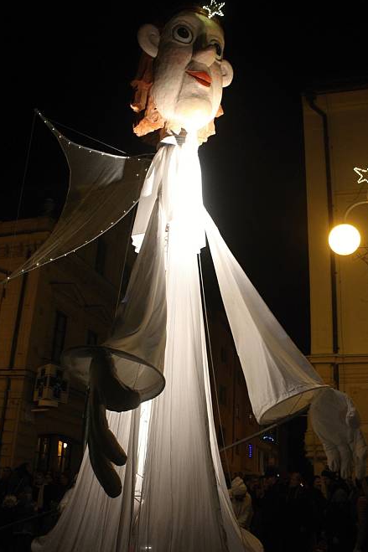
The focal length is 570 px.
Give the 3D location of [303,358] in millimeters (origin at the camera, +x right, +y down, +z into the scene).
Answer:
(890, 622, 4282)

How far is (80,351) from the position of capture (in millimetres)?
3186

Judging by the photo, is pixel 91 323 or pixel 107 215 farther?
pixel 91 323

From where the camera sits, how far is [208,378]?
4.23m

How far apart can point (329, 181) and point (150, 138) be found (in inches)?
344

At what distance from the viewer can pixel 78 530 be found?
369cm

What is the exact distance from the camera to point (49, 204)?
56.6ft

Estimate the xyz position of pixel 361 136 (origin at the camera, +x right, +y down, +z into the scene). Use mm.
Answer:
(4048, -3189, 13135)

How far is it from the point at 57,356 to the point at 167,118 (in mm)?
13734

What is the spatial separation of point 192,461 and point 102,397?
1.03m

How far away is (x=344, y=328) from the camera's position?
11898mm

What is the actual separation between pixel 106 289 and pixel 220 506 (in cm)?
1715

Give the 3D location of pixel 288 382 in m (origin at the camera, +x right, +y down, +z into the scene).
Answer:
(0.75, 0.76, 4.08)

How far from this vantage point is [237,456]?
108 feet

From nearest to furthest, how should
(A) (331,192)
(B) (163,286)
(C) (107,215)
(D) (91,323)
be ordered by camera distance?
(B) (163,286)
(C) (107,215)
(A) (331,192)
(D) (91,323)

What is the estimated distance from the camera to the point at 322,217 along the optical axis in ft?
41.9

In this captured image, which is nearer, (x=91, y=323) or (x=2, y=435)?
(x=2, y=435)

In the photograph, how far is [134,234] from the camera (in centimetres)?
490

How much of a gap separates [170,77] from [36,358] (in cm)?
1275

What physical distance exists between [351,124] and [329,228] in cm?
261

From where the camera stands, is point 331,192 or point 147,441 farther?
point 331,192

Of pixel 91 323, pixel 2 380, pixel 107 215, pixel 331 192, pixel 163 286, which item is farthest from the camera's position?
pixel 91 323

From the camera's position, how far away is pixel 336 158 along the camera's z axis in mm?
13205
